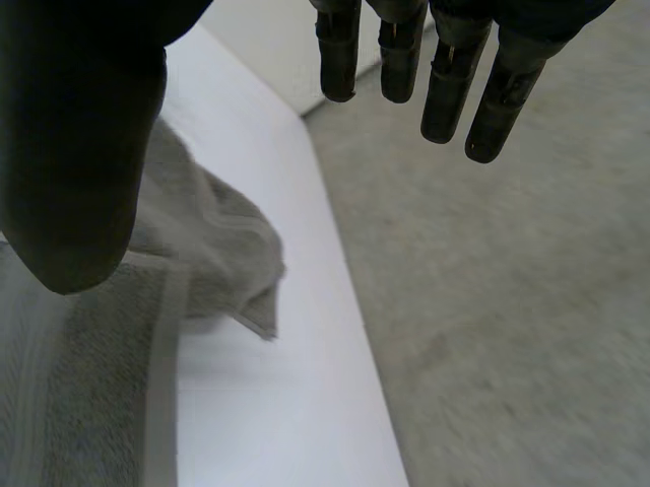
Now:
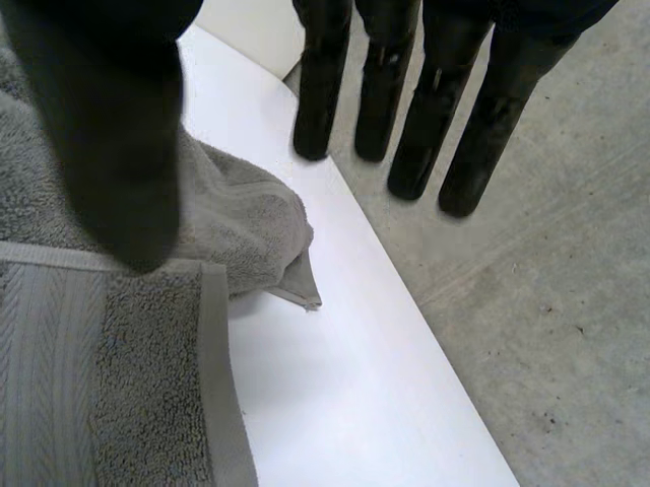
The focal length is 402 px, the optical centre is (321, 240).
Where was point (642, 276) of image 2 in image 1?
[573, 375]
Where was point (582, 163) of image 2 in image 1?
[544, 260]
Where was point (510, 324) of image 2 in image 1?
[450, 391]
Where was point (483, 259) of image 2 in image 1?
[441, 325]
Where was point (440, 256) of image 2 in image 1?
[403, 312]
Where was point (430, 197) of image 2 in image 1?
[407, 256]
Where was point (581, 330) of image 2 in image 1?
[511, 412]
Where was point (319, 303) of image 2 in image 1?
[276, 336]
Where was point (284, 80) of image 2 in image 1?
[303, 117]
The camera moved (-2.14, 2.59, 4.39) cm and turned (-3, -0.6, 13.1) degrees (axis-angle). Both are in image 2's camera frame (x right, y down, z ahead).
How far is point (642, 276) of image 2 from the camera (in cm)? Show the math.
In image 1: (573, 375)
Lens distortion: small
Corrected for the turn = (573, 375) rotated by (3, 0.6, -13.1) degrees = (597, 293)
Parallax in x = 597 - 642 = -45 px
Pixels from centre = 597 - 321 = 276 px
Depth = (focal length * move right - pixels from centre * move ahead) / parallax = (402 * (-2.14) - 276 * 4.39) / (-45) = (-860.28 - 1211.64) / (-45) = -2071.92 / (-45) = 46.0 cm
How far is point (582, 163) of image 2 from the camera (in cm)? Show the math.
In image 1: (544, 260)
Lens distortion: small
Corrected for the turn = (544, 260) rotated by (3, 0.6, -13.1) degrees = (546, 187)
Parallax in x = 546 - 582 = -36 px
Pixels from centre = 546 - 321 = 225 px
Depth = (focal length * move right - pixels from centre * move ahead) / parallax = (402 * (-2.14) - 225 * 4.39) / (-36) = (-860.28 - 987.75) / (-36) = -1848.03 / (-36) = 51.3 cm
